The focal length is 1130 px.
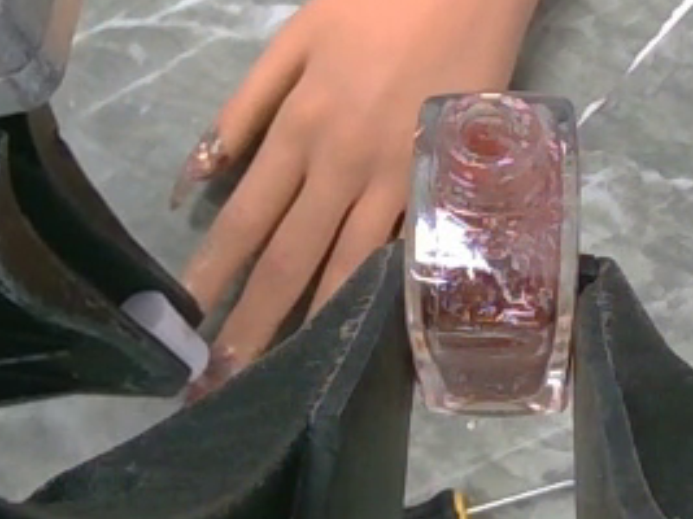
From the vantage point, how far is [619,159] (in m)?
0.378

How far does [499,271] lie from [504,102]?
2.1 cm

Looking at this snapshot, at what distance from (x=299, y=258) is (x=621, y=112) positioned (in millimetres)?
120

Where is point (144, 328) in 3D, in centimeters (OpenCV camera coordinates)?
(-5.4, 1.8, 33.0)

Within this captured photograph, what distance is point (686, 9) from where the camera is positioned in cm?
38.2

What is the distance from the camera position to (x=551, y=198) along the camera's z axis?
130 mm

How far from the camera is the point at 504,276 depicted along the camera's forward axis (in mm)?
129

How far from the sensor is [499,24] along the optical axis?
36.9 cm

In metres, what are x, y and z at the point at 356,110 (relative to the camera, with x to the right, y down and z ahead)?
(0.004, -0.049, 0.371)

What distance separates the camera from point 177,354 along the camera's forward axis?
345mm

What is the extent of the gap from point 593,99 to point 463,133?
26.4 cm

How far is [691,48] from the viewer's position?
1.243 feet

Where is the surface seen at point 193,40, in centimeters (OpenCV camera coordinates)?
(-5.6, -8.3, 43.1)

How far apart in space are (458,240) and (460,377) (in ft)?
0.059

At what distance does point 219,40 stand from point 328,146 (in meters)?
0.081

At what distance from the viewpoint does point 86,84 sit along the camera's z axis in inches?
17.28

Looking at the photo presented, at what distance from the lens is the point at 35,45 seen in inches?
8.28

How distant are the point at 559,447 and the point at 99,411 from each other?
157 mm
